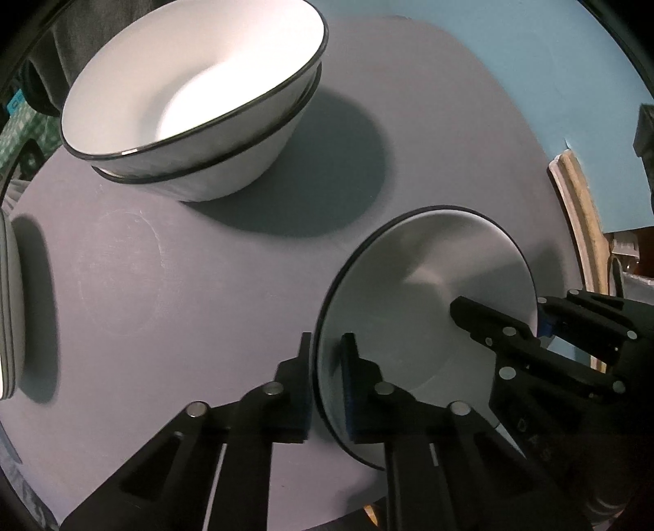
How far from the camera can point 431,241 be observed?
0.363 ft

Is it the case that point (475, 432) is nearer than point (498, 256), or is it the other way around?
point (475, 432)

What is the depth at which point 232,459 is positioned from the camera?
45 mm

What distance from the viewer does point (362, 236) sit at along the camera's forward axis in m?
0.14

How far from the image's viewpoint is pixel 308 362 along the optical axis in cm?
9.3

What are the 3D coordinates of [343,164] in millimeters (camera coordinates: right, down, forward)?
(11, -68, 145)

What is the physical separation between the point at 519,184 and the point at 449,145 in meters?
0.09

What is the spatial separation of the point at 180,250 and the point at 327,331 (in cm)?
9.5

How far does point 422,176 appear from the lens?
154mm

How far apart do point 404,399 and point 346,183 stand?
0.12m

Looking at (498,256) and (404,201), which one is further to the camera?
(404,201)

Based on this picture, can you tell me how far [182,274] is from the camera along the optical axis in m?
0.13

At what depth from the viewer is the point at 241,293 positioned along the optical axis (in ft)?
0.43

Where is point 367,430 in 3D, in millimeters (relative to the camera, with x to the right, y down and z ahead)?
(12, 44, 60)

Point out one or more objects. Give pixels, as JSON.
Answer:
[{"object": "teal floor", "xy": [491, 41]}]

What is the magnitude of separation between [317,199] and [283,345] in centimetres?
8.5

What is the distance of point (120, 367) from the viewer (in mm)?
114
